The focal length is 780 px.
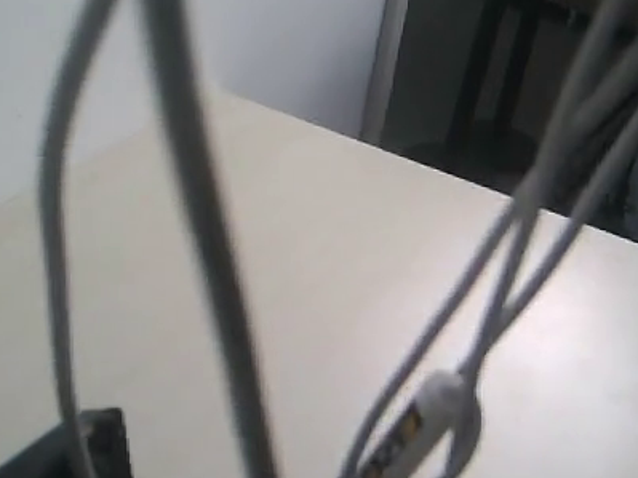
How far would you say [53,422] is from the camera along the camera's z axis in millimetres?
554

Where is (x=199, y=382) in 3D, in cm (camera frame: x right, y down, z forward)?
(-9.0, 10.9, 60.2)

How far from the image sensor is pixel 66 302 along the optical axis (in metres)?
0.637

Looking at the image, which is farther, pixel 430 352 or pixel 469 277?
pixel 469 277

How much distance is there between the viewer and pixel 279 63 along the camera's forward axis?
1.125m

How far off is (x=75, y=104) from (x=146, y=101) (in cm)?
12.5

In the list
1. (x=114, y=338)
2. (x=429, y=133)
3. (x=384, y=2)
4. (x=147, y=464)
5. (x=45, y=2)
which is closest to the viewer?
(x=147, y=464)

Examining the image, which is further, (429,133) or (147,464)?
(429,133)

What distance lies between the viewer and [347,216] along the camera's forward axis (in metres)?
0.829

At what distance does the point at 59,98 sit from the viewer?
29.15 inches

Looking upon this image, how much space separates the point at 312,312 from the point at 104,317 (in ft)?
0.559

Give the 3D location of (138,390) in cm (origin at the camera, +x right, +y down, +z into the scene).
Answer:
(-13.1, 11.1, 58.8)

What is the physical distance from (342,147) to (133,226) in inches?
11.89

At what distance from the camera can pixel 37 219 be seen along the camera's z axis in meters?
0.747

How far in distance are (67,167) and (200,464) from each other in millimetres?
398

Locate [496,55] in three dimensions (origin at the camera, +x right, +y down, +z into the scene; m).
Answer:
(0.623, -0.645, 2.734)

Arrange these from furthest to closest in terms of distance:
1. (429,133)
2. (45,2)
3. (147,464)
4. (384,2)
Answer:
(429,133), (384,2), (45,2), (147,464)

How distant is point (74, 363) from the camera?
60.3cm

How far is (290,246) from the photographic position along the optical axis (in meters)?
0.770

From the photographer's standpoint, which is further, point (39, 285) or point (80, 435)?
point (39, 285)

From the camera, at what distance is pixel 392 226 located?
0.826 meters

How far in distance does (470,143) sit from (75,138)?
2030mm

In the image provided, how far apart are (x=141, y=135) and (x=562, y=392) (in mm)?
541
